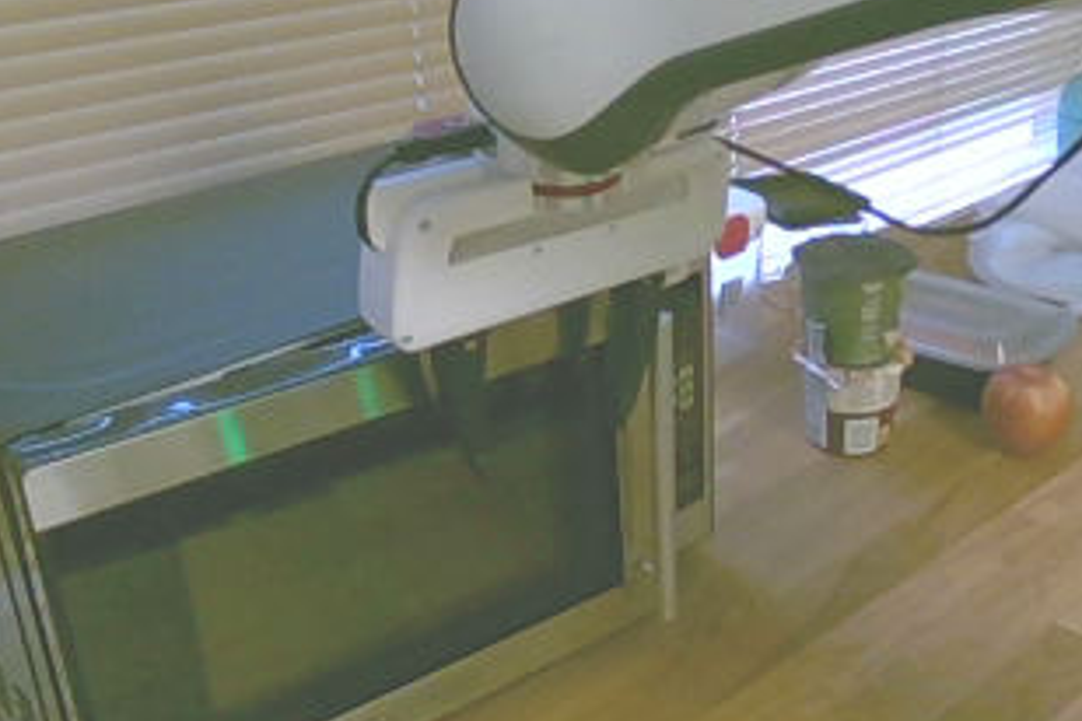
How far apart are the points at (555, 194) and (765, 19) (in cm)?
22.6
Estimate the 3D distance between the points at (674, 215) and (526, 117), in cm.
23.0
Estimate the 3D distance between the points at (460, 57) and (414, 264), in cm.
14.4
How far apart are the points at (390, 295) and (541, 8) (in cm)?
19.8
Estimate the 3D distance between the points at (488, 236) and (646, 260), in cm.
10.1
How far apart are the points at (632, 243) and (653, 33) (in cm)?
25.2
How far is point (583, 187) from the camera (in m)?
0.650
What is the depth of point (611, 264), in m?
0.702
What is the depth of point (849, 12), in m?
0.425
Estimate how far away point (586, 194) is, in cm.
65.2
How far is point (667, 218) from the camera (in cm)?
71.4
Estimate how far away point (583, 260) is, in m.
0.688
